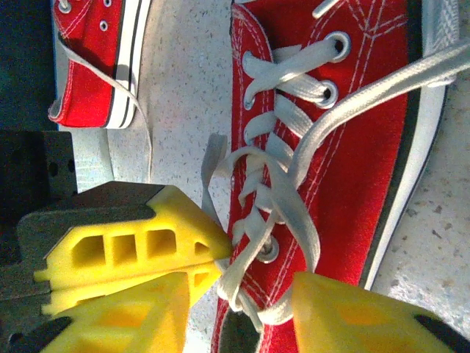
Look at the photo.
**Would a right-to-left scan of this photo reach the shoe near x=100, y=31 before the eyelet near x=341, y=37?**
No

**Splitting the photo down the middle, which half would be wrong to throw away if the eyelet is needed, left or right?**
Right

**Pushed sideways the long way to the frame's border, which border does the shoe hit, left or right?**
Right

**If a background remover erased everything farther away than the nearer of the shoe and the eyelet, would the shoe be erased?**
Yes

